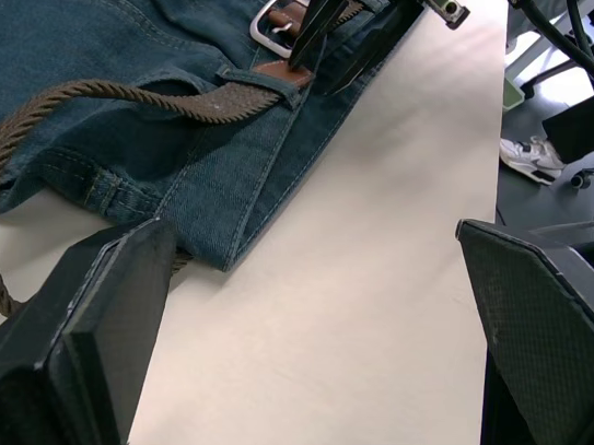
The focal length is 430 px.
est. distance the silver buckle at (276, 21) to pixel (289, 385) (m) = 0.229
estimated depth of pixel (301, 89) (m) = 0.273
pixel (546, 397)–pixel (301, 89) distance (m) = 0.235
